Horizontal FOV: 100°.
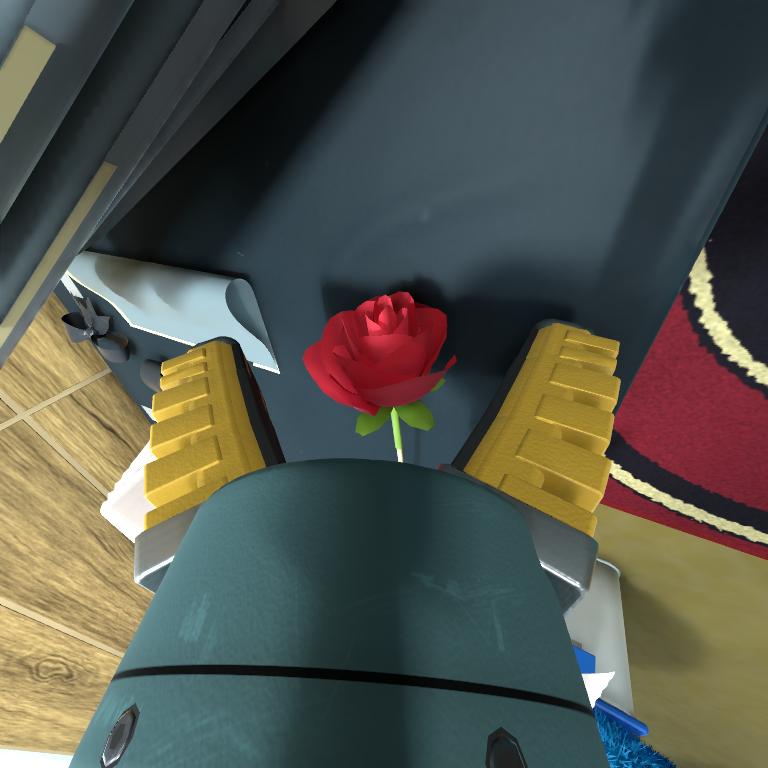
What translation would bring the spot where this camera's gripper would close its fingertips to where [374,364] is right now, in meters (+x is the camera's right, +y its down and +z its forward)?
(-0.003, -0.001, -0.006)

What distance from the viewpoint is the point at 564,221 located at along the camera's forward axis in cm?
10.0

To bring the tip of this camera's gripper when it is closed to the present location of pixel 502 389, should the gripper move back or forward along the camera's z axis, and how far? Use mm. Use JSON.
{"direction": "back", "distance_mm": 35}

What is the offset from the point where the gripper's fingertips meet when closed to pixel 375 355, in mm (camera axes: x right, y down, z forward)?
(-2, -5, -3)

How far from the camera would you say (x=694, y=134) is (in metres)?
0.078

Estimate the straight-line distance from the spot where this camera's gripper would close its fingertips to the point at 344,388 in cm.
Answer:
2.4

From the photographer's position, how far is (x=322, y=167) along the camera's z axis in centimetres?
12.6

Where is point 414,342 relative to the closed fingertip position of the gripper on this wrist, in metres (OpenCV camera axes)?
(0.011, -0.009, -0.009)

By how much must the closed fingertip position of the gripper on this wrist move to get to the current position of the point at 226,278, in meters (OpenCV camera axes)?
(-0.085, -0.052, 0.058)

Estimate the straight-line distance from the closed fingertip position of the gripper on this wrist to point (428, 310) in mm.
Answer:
34

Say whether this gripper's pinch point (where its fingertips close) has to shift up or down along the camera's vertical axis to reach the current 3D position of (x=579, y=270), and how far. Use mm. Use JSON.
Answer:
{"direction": "up", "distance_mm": 32}

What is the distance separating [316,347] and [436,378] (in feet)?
0.167

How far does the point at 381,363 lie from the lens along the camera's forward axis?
4.39 inches

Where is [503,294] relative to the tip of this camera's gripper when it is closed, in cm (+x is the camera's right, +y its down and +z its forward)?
(4.6, -2.8, 0.3)

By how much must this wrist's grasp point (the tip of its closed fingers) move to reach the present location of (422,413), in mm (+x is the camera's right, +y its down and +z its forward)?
(17, 18, 16)

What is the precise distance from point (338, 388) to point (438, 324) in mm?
47

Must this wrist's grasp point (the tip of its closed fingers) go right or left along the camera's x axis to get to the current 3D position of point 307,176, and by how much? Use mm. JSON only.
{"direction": "left", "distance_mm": 30}

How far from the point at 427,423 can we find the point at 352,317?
5.2 centimetres

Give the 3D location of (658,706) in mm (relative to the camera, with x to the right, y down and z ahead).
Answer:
(730, 858, 857)

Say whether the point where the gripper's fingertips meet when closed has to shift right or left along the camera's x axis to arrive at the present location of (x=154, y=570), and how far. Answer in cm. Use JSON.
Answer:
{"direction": "left", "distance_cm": 3.7}
